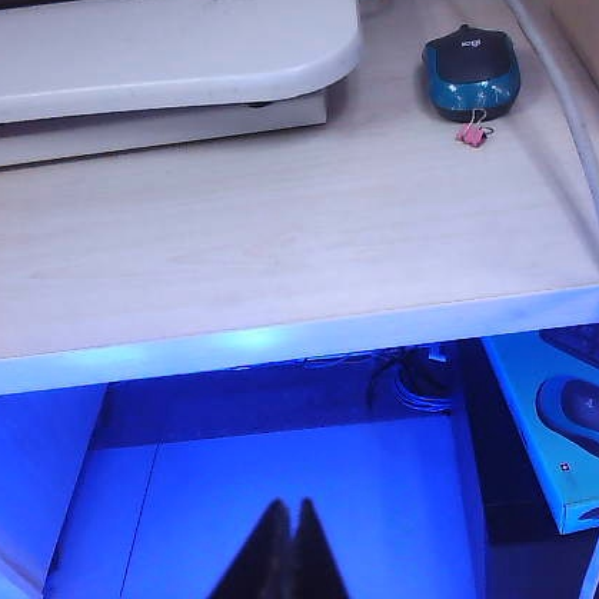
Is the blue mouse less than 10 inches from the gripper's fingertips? no
